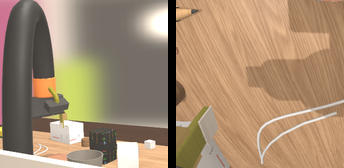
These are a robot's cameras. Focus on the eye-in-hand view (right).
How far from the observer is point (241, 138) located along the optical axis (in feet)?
0.835

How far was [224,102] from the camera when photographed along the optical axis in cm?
22.5

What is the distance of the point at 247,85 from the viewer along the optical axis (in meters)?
0.203

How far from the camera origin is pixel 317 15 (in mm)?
146

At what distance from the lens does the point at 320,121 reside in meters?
0.206

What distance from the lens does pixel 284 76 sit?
0.186 m

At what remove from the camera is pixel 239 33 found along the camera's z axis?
17.4cm

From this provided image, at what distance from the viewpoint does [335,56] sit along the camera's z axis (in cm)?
16.1
